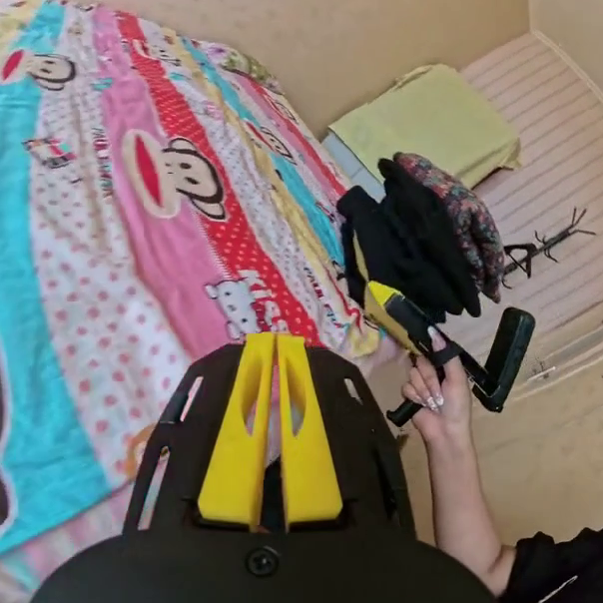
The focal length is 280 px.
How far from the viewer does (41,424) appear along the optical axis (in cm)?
10.6

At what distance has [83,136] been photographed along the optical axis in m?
0.308

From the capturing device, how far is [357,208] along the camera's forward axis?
2.231ft

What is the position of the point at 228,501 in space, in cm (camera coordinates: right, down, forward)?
(-1.7, 4.8, 5.5)

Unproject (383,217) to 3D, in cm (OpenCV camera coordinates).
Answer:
(17.8, -18.5, 59.5)

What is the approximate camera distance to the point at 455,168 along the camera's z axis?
1.590m

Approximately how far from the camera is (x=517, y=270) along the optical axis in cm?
163.7

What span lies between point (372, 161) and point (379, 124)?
292mm

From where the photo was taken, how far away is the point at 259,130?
0.729 meters

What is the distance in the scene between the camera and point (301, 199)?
642 mm

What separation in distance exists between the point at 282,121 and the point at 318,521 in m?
1.165

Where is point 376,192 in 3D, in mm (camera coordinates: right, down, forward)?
(487, -709, 1748)

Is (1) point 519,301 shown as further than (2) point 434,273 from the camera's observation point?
Yes

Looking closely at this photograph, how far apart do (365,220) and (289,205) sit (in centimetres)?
18.4

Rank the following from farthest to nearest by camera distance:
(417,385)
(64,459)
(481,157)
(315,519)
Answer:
(481,157) → (417,385) → (64,459) → (315,519)

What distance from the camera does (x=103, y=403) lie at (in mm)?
142

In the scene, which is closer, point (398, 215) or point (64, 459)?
point (64, 459)

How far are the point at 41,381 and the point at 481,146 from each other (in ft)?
7.240

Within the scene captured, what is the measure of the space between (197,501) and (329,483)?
1.35 inches

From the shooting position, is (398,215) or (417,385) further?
(398,215)

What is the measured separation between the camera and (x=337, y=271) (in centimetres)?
55.9

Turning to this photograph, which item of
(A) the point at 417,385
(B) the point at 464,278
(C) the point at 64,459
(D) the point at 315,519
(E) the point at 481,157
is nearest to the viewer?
(D) the point at 315,519

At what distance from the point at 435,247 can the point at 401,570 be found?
0.517 meters
